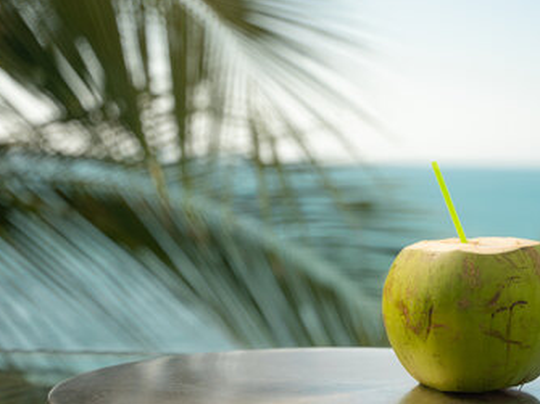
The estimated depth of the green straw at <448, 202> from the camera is 1.4m.
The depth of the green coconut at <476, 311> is 1.2m.
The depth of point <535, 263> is 1.3m.
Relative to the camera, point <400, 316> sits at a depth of 1.3m.
